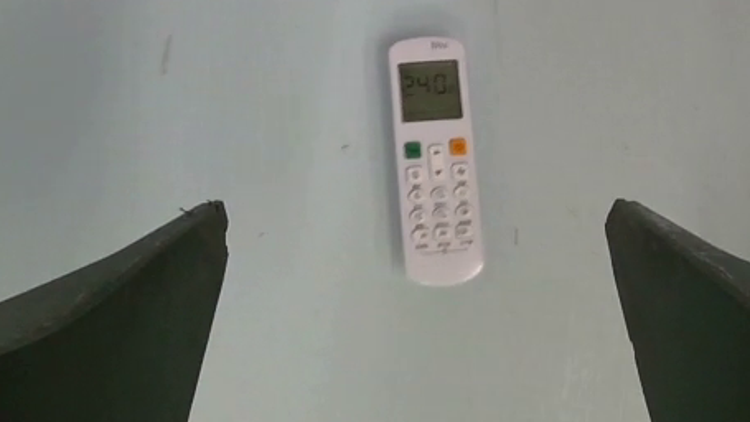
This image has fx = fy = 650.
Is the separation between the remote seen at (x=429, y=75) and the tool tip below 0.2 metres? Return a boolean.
False
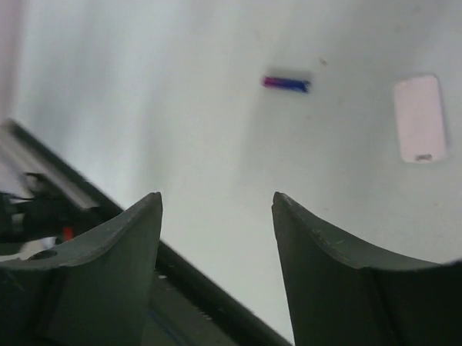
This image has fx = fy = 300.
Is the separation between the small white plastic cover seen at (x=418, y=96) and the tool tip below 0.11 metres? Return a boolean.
False
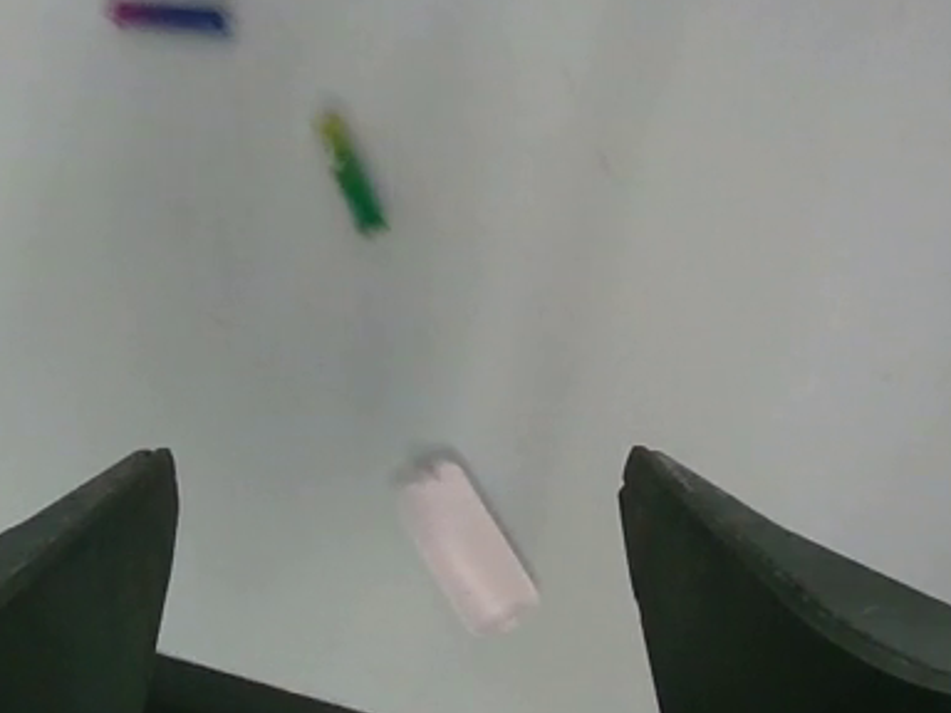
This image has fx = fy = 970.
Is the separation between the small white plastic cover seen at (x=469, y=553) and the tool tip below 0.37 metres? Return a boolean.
True
